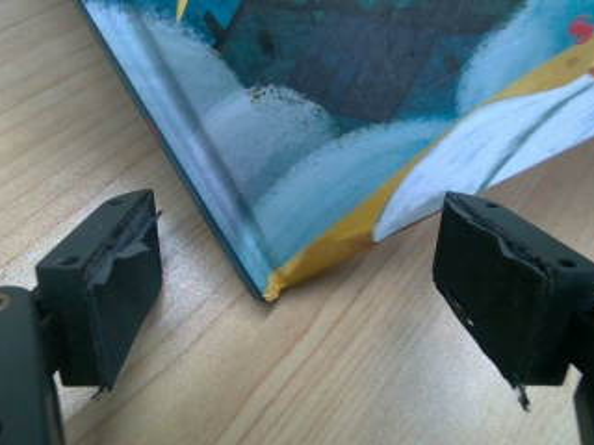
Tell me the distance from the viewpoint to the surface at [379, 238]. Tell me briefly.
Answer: 0.116 metres.
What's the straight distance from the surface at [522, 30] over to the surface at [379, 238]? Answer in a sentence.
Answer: That's roughly 0.067 metres.
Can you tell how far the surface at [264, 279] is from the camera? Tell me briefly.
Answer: Estimated at 0.107 metres.
